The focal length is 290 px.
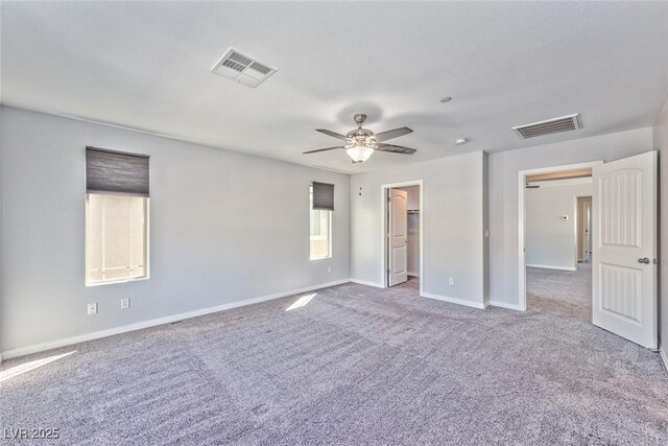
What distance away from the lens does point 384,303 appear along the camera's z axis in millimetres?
4883

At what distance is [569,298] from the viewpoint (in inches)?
204

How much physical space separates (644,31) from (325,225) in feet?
16.7

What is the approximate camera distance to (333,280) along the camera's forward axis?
6.26m

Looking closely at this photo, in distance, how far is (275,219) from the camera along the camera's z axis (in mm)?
5195

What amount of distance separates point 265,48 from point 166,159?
2.72 meters

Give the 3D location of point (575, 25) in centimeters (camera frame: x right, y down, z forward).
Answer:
(143, -117, 170)

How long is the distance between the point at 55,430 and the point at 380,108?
140 inches

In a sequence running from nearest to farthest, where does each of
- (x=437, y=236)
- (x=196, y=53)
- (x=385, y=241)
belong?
(x=196, y=53)
(x=437, y=236)
(x=385, y=241)

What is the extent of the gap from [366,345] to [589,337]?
8.70 feet

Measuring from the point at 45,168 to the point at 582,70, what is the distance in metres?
5.13

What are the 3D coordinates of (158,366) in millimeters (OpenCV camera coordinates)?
(-1691, 1375, 2764)

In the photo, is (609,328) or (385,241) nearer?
(609,328)

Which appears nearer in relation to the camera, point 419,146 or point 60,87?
point 60,87

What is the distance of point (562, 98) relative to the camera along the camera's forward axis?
2689mm

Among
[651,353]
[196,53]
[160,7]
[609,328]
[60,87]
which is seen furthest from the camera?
[609,328]

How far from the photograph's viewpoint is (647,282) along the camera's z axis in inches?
124

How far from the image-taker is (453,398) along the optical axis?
223cm

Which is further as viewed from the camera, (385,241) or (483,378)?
(385,241)

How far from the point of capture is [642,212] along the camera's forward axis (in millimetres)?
3195

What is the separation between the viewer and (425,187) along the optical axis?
5.32 metres

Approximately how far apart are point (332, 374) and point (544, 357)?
7.08ft

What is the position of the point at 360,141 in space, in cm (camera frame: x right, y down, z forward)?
(27, -83, 292)
